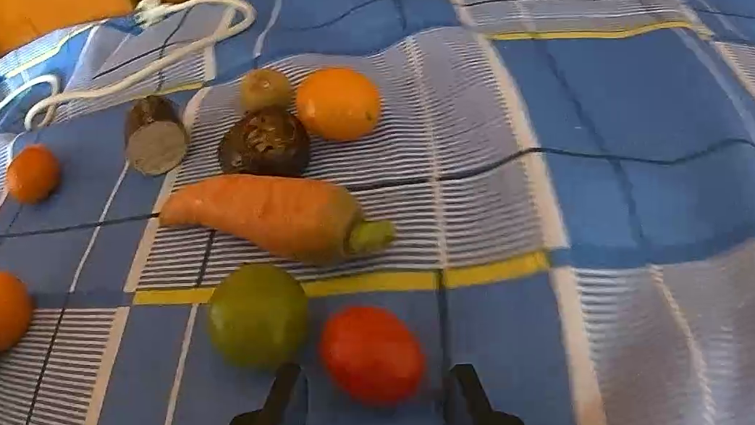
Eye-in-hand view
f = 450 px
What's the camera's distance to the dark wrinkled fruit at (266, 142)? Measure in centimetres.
17.6 centimeters
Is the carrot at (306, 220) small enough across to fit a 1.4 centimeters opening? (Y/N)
N
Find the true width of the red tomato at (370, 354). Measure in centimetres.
2.5 centimeters
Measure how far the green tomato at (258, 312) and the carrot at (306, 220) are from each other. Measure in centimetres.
3.4 centimeters
